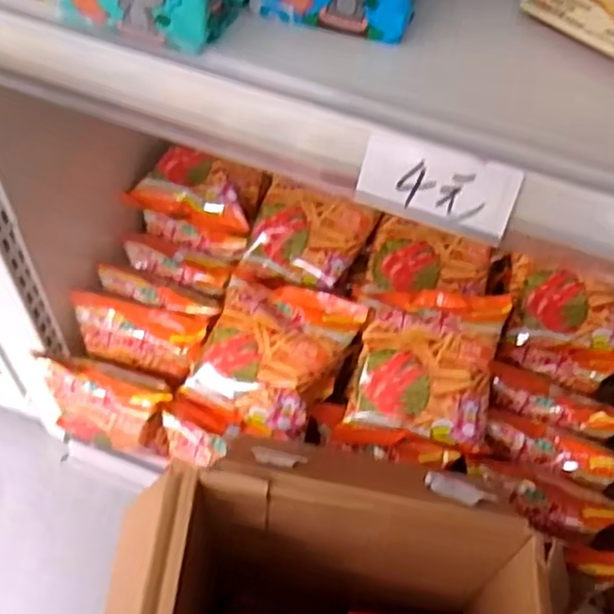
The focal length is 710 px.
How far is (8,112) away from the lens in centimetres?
61.3

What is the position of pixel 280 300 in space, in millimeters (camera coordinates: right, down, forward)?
(-25, -6, 670)

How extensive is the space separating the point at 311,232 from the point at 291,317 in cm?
10.0

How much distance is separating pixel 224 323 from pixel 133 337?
0.10 m

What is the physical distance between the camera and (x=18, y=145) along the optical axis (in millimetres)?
635

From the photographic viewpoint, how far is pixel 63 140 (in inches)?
26.38

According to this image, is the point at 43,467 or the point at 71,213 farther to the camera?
the point at 43,467

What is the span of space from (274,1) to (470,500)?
0.36 meters

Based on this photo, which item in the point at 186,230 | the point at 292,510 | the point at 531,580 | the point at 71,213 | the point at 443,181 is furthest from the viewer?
the point at 186,230

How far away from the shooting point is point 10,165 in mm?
637

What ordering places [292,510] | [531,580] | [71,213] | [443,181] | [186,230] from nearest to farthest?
1. [443,181]
2. [531,580]
3. [292,510]
4. [71,213]
5. [186,230]

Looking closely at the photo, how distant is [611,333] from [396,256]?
221 mm

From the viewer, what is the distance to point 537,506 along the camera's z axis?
62.7 centimetres

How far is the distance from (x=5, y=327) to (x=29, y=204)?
0.466 feet

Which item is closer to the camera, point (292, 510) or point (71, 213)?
point (292, 510)

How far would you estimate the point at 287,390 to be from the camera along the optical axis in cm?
62.8

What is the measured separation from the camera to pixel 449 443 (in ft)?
2.07

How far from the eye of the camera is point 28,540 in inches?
32.03

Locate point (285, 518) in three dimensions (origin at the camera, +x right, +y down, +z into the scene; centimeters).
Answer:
(-1.6, 15.9, 54.2)

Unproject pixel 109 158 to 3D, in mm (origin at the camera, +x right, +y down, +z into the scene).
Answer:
(-198, -149, 713)

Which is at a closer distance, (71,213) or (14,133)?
(14,133)

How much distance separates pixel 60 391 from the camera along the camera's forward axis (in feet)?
2.27

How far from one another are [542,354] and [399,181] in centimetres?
43.6
